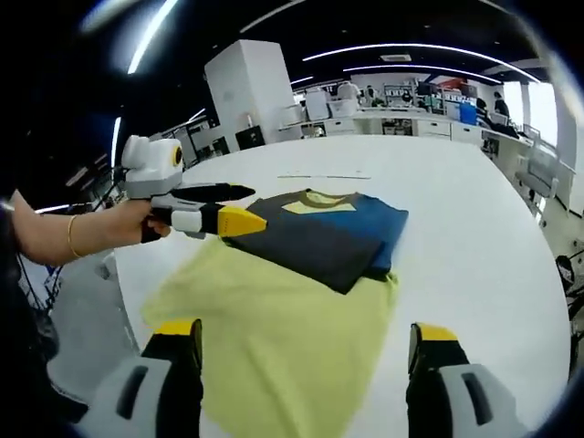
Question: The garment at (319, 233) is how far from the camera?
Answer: 12.1 in.

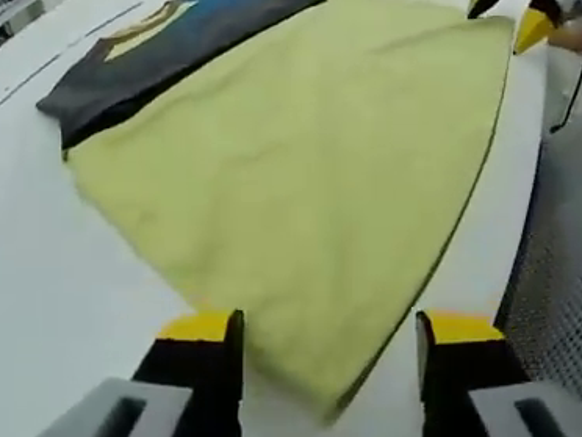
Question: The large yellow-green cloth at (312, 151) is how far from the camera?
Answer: 7.1 in.

